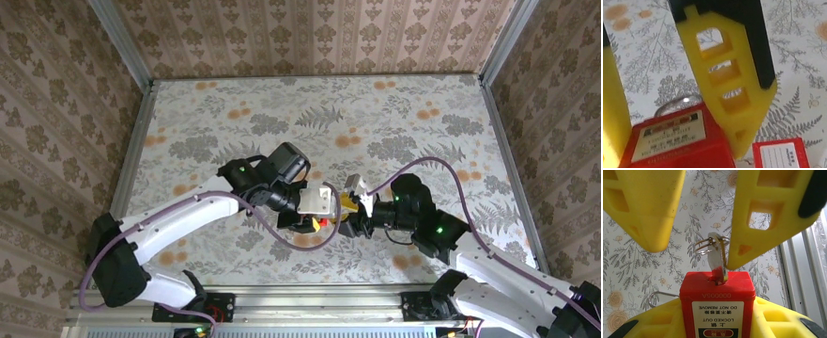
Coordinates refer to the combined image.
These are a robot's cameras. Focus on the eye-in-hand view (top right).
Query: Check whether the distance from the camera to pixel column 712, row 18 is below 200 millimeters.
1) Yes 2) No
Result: 1
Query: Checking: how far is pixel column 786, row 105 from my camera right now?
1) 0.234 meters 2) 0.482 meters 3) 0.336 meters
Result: 3
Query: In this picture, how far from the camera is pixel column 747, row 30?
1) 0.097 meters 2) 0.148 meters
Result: 1
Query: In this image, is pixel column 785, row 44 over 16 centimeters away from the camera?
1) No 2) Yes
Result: 2
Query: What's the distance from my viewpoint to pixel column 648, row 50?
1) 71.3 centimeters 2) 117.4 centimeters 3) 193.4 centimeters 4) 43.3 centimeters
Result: 4
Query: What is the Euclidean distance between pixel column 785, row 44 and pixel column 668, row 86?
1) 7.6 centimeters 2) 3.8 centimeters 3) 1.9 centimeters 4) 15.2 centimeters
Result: 4
